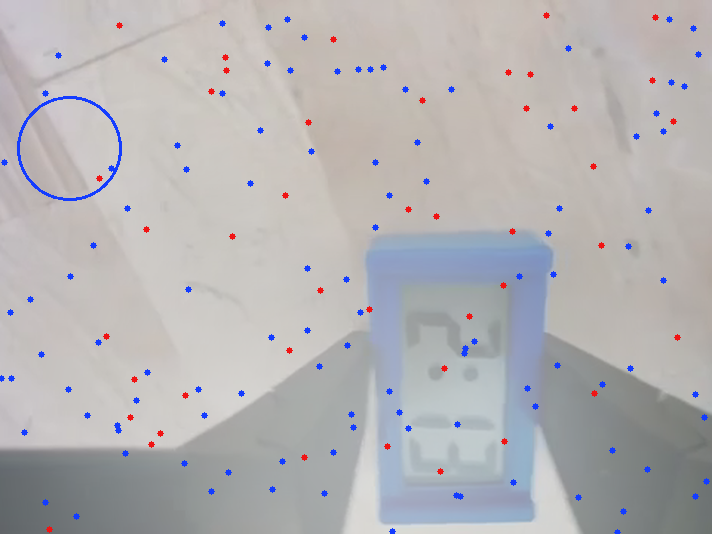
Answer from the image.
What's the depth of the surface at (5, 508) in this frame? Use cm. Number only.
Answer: 3.9
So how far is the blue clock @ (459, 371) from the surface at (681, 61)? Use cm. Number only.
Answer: 7.4
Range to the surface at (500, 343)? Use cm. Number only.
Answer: 9.4
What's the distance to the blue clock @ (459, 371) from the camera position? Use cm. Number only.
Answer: 9.7
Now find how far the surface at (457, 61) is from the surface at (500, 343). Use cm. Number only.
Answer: 5.5
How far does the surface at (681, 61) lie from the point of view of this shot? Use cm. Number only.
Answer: 8.5
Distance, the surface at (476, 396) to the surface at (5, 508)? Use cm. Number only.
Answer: 7.9
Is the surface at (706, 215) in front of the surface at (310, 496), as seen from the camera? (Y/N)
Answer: N
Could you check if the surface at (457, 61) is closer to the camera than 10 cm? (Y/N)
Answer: Y
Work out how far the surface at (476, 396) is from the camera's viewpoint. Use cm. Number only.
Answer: 9.7
